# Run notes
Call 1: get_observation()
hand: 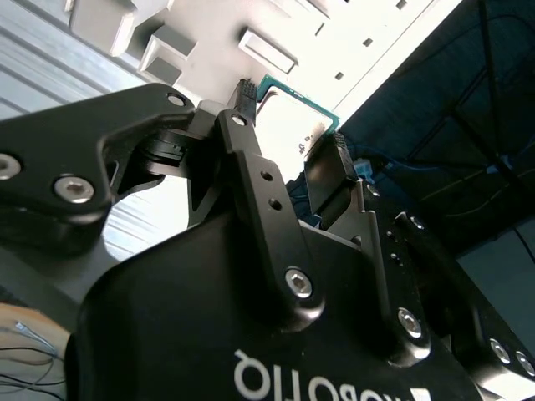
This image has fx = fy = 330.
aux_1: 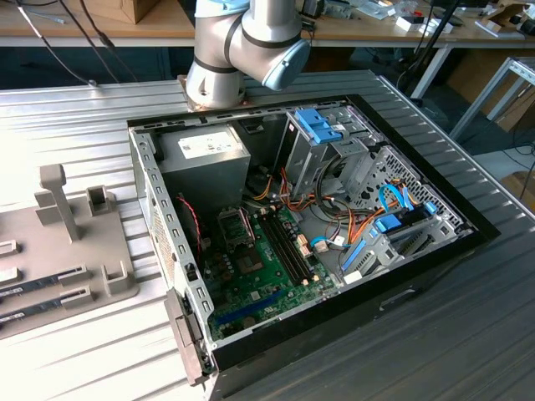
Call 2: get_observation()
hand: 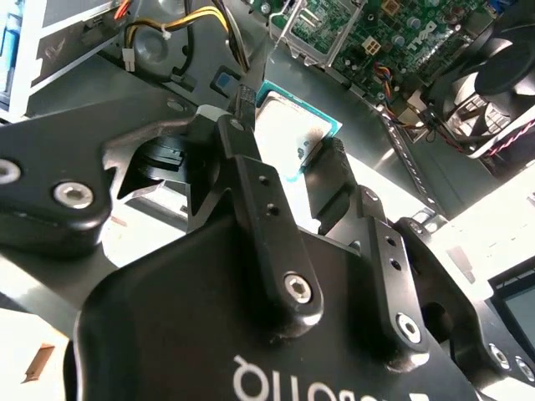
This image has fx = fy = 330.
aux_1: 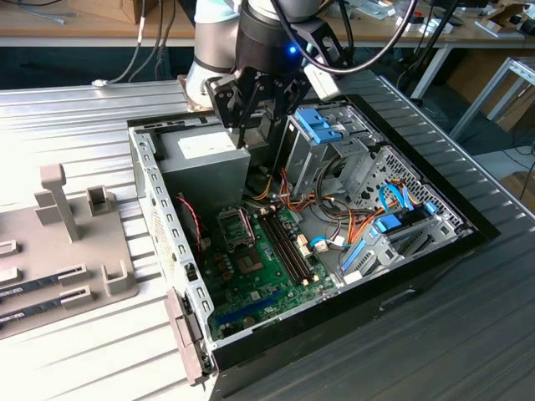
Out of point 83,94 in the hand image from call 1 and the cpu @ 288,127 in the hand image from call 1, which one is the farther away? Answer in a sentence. In terms of distance to the camera, between point 83,94 in the hand image from call 1 and the cpu @ 288,127 in the hand image from call 1 the larger belongs to point 83,94 in the hand image from call 1.
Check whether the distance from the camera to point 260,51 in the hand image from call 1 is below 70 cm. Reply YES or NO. YES
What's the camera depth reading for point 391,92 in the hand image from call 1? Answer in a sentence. Looking through the camera, point 391,92 in the hand image from call 1 is about 118.0 cm away.
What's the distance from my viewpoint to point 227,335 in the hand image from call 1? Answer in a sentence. In camera coordinates, point 227,335 in the hand image from call 1 has a depth of 6.1 cm.
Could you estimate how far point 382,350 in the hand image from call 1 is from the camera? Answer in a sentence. The camera sees point 382,350 in the hand image from call 1 at a depth of 7.4 cm.
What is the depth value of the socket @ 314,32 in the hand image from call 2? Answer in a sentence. The socket @ 314,32 in the hand image from call 2 lies at roughly 28.2 cm from the camera.
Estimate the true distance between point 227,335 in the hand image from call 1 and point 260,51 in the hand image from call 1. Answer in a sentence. Point 227,335 in the hand image from call 1 and point 260,51 in the hand image from call 1 are 29.5 cm apart.
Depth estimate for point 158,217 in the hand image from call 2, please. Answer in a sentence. The estimated depth of point 158,217 in the hand image from call 2 from the camera is 21.4 cm.
